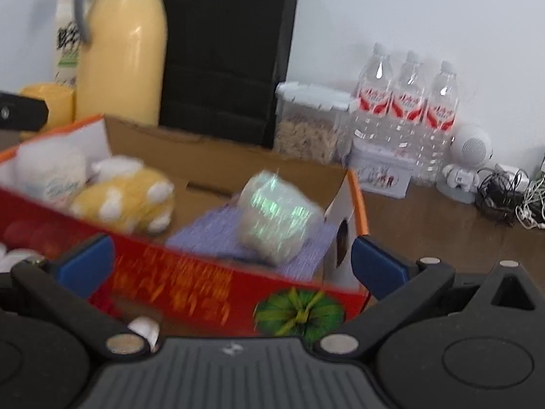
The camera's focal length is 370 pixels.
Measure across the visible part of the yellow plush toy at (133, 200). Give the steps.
Real size ≈ 7.7 cm
Opposite edges: (96, 182), (170, 219)
Size in the image = √((170 − 96)² + (219 − 182)²) = 83 px
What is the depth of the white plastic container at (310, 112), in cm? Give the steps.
Real size ≈ 10.9 cm
Opposite edges: (277, 113), (345, 130)
Size in the image = √((345 − 277)² + (130 − 113)²) = 70 px
Distance from the camera = focal length × real size ÷ size in the image = 370 × 10.9 ÷ 70 = 57.6 cm
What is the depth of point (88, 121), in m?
0.431
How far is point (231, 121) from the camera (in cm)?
60.6
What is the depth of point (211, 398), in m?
0.044
